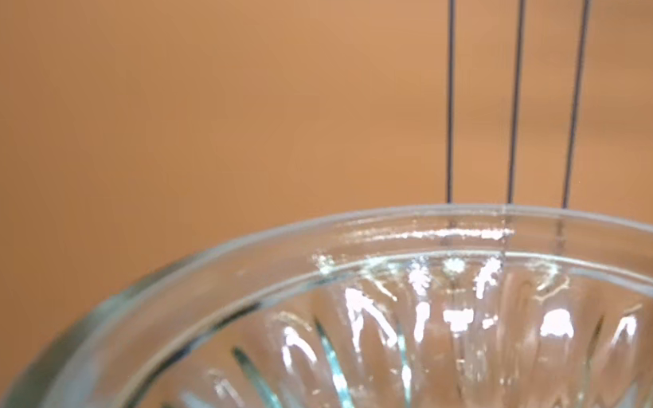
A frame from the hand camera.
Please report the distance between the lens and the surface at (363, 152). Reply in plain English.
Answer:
Maybe 0.323 m.
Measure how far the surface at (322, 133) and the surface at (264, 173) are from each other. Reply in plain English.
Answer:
They're about 0.040 m apart.
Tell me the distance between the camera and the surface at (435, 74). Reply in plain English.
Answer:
About 0.303 m from the camera.
